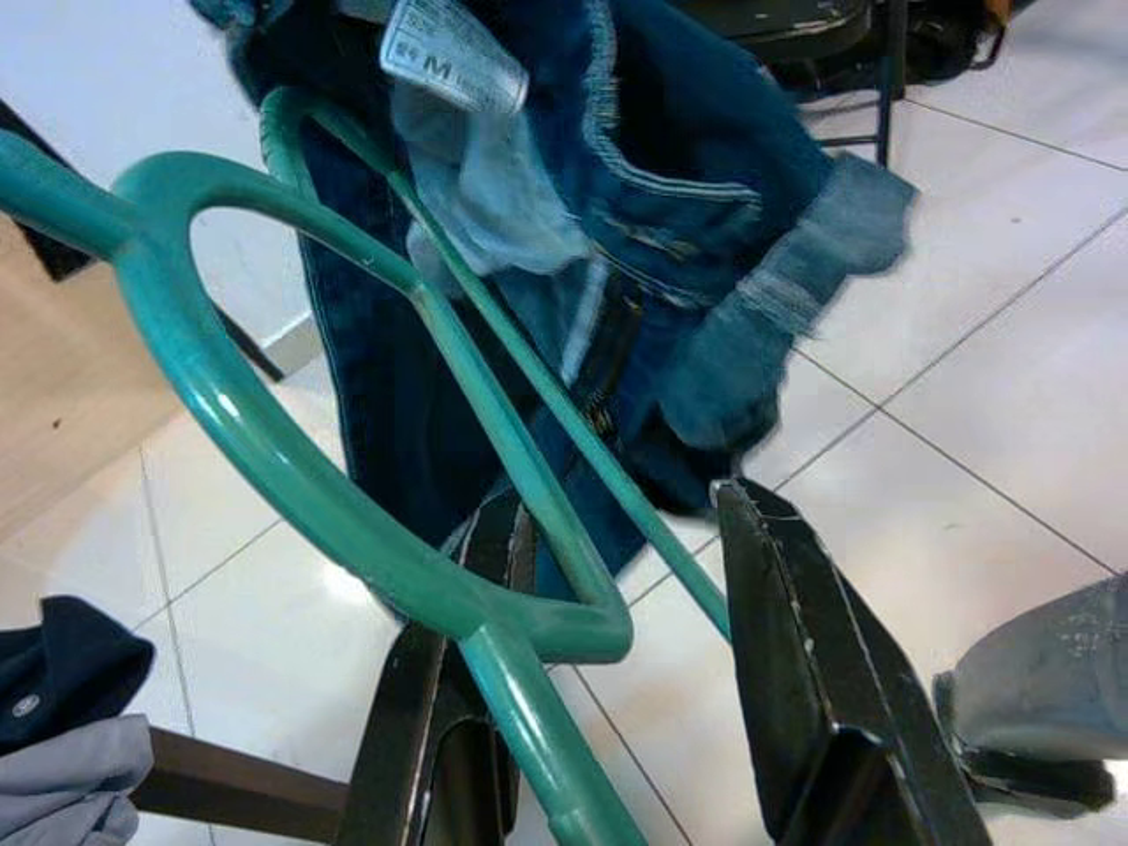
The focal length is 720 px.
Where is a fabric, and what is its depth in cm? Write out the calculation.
Location: (76, 668)
Opposite edges: (76, 598), (76, 727)
Size in pixels = 727 - 598 = 129 px
Physical size ≈ 6.9 cm
Depth = focal length * physical size / size in pixels = 720 * 6.9 / 129 = 38.5 cm
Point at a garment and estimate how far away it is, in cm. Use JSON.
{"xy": [64, 785], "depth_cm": 35.1}
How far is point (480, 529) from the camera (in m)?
0.096
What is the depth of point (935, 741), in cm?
6.4
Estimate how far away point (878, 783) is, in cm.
6.3
